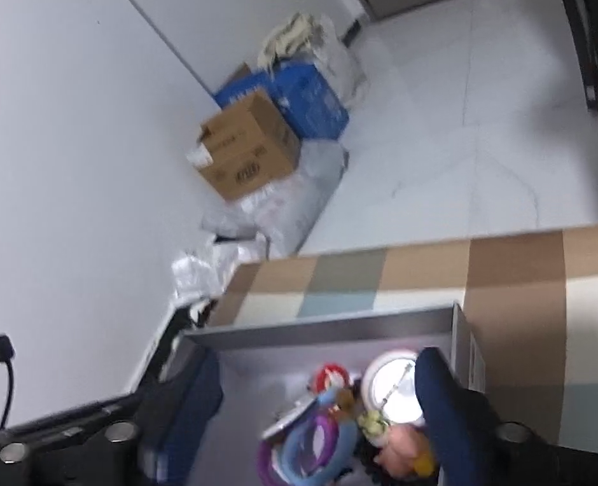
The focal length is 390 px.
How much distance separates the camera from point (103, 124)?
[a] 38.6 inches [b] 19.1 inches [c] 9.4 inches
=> [a]
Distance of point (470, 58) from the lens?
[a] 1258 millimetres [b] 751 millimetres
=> [a]
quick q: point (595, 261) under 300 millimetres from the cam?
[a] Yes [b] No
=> [a]
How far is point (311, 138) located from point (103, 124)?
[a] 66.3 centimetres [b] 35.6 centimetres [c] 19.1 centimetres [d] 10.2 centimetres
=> [a]
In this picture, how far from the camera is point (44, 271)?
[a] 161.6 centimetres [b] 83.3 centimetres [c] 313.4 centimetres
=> [b]
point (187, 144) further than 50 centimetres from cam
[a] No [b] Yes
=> [b]
